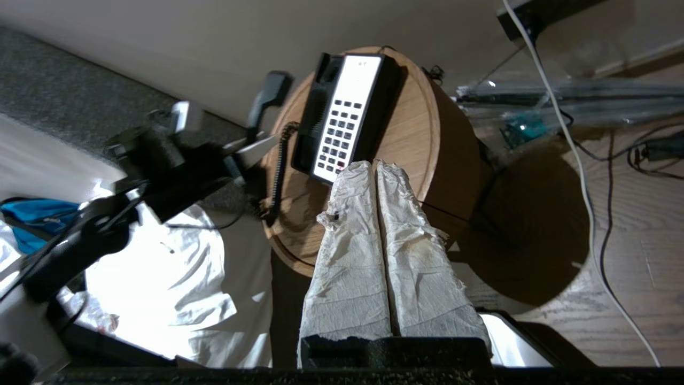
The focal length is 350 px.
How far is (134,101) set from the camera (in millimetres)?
822

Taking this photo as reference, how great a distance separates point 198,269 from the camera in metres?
0.865

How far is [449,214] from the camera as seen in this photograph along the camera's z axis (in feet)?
1.666

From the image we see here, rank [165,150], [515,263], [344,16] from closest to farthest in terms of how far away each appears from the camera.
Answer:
[165,150] → [344,16] → [515,263]

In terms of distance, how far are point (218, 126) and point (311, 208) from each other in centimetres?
53.2

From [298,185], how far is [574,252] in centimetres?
68.4

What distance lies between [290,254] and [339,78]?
1.030 ft

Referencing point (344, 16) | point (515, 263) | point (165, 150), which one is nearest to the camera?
point (165, 150)

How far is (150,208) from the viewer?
42.8 centimetres

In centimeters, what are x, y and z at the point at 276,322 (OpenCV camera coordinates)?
(-18.7, 37.7, 101.0)

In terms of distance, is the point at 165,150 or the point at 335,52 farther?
the point at 335,52

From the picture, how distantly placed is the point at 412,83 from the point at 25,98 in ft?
2.458

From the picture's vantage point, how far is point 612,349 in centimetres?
72.0

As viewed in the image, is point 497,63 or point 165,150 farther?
point 497,63

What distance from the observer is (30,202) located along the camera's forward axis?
115.9 centimetres

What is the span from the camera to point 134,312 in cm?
84.9

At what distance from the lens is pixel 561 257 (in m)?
0.827

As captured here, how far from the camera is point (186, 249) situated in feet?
2.882

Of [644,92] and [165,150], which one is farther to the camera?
[644,92]

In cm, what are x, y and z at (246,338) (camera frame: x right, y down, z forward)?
(-25.3, 39.1, 92.8)

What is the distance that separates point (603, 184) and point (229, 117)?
985 millimetres

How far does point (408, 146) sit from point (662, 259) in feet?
1.974

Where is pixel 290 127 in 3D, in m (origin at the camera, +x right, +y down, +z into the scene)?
(-0.096, -0.132, 0.675)
